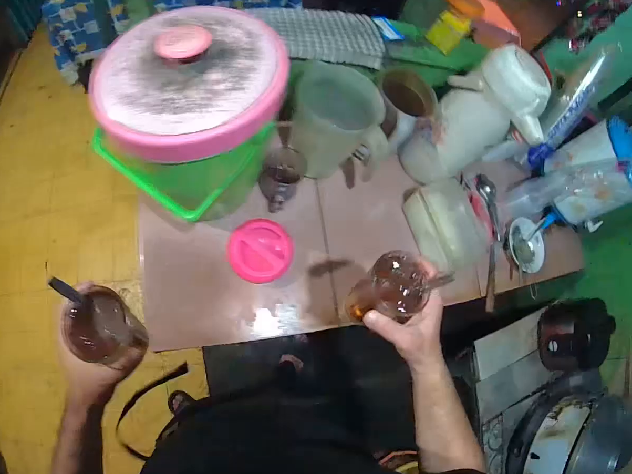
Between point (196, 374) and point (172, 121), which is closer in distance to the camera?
point (172, 121)

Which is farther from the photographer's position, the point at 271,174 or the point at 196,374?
the point at 196,374

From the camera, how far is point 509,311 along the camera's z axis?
1433mm

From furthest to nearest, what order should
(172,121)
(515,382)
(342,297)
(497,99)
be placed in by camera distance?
1. (515,382)
2. (342,297)
3. (497,99)
4. (172,121)

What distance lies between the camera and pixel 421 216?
2.293ft

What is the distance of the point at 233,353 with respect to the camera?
1.240 m

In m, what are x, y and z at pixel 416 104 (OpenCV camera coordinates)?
(0.216, -0.287, 0.635)

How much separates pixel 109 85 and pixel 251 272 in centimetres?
42.1

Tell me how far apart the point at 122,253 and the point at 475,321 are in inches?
71.23

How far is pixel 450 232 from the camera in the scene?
2.292ft

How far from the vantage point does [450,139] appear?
629 mm

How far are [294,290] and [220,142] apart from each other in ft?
1.265

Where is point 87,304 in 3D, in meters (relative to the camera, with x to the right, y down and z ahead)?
(-0.228, 0.064, 0.262)

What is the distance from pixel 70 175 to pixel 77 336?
5.299 feet

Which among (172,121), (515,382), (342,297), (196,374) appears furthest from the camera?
(196,374)

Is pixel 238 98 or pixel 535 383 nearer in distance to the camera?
pixel 238 98

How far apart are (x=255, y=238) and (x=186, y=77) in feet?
1.115

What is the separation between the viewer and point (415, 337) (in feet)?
1.174

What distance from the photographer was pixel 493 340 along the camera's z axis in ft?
3.186

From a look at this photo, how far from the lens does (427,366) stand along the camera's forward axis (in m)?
0.366

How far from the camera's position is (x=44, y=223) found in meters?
1.260

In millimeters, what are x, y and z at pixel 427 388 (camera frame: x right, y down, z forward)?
(145, 189, 367)

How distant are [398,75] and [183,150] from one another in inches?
19.23
